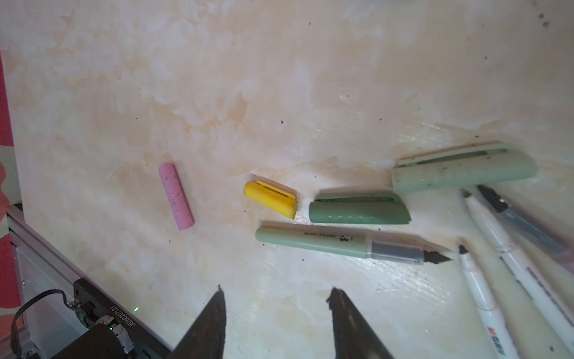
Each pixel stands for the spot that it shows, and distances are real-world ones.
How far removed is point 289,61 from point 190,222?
0.496ft

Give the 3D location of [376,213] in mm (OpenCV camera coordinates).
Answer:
(52, 18, 133)

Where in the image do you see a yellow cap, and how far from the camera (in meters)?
(270, 199), 0.158 meters

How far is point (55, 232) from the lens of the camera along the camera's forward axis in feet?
1.04

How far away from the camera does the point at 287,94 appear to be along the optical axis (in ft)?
0.48

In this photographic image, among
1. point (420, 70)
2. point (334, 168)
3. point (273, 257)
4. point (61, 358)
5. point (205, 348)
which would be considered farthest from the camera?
point (61, 358)

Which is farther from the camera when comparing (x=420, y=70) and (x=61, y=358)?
(x=61, y=358)

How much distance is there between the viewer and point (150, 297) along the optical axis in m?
0.26

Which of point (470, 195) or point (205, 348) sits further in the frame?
point (470, 195)

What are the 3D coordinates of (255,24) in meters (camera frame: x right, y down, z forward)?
(-0.022, -0.096, 0.145)

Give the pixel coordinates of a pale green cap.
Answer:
(462, 170)

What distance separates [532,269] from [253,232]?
0.16 metres

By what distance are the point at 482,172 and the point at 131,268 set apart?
33.6cm

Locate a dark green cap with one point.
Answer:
(360,209)

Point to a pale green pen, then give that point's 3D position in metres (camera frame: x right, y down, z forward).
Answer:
(335, 243), at (0.032, 0.040, 0.150)

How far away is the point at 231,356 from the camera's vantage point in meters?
0.23

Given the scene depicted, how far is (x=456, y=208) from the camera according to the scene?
12.6 cm

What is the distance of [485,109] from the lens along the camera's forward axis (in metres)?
0.11

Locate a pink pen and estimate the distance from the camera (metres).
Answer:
(542, 233), 0.112 metres

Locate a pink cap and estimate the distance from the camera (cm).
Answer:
[176,197], 19.3 cm

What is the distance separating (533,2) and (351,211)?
119mm

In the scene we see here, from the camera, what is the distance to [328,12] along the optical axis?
12.8 centimetres

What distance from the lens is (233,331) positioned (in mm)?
216
